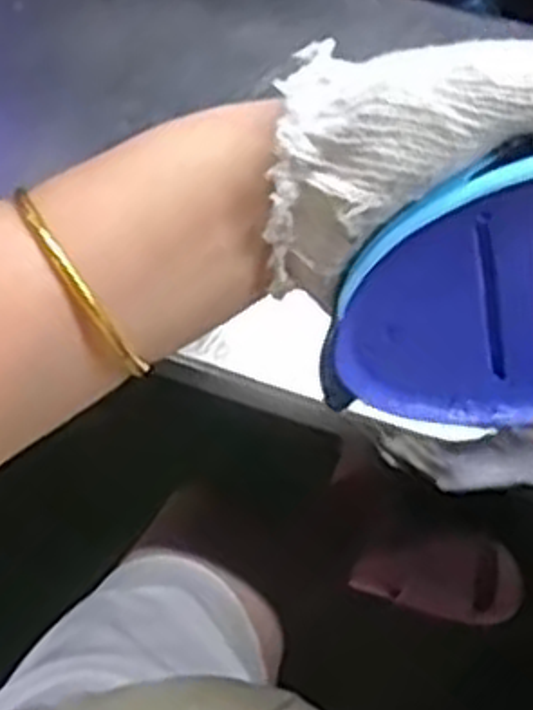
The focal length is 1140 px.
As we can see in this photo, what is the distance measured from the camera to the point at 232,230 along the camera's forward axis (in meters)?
0.315

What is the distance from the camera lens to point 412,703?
1.158 m

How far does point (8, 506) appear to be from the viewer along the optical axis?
1191 mm

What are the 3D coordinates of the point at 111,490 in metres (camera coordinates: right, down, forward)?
(-0.158, 0.139, 1.197)

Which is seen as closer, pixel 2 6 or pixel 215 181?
pixel 215 181

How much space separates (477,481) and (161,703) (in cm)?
19.4

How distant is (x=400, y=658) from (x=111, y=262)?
0.930m

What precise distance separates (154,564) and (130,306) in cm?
42.7

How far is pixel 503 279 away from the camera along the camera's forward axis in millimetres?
320

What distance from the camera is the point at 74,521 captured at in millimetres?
1193

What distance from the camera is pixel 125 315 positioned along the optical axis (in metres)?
0.317

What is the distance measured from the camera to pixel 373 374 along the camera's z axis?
33.3cm

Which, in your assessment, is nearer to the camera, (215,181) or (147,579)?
(215,181)

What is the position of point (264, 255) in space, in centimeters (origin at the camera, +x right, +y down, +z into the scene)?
(0.0, -2.8, 32.0)

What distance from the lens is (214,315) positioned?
1.075 ft

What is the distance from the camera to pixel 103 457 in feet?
3.927

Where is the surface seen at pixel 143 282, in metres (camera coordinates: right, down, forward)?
(-0.033, -0.020, 0.314)

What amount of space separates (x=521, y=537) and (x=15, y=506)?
51.8 centimetres

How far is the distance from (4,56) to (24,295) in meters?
0.373
